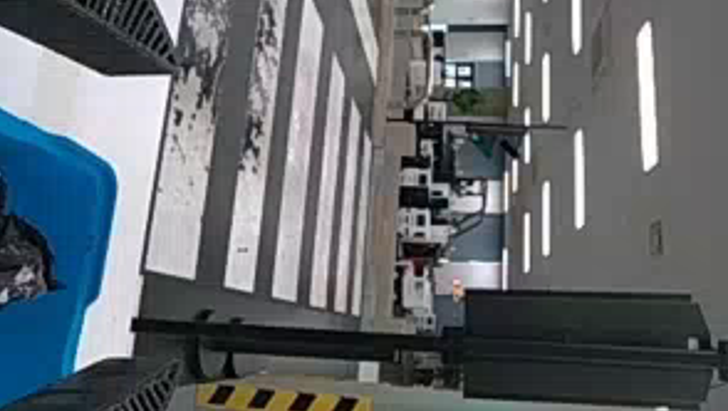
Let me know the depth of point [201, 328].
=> About 172.1 cm from the camera.
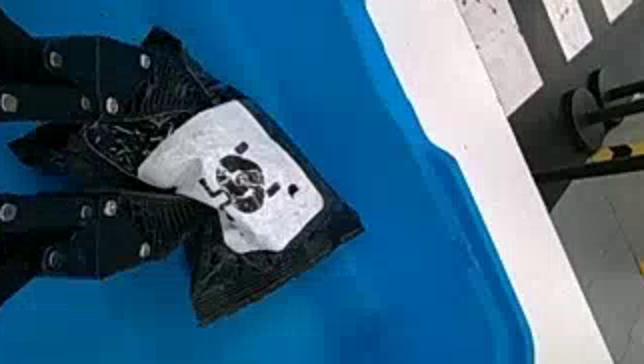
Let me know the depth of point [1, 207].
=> About 11.5 cm from the camera.
